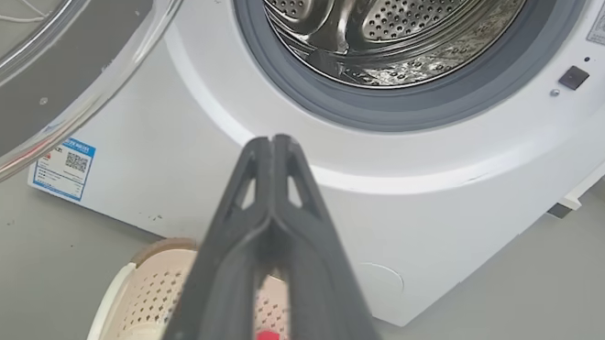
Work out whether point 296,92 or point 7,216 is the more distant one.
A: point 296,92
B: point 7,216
B
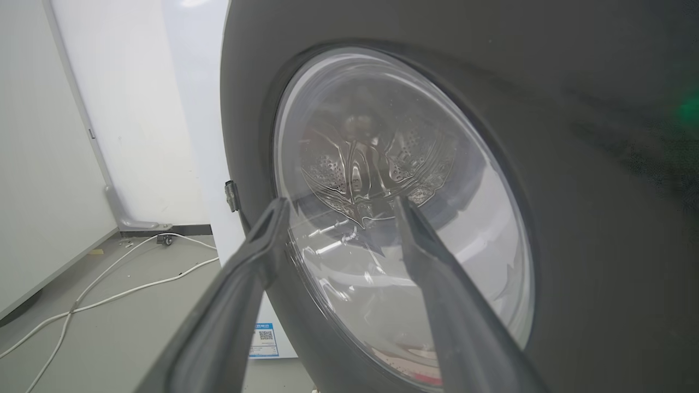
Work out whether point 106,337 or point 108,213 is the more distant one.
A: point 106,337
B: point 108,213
B
